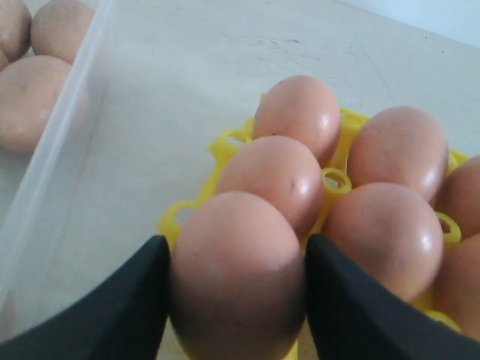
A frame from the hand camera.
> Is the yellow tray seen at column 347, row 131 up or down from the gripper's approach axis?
up
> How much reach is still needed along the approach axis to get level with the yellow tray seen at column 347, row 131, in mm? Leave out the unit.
53
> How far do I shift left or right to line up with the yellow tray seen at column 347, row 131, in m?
right by 0.048
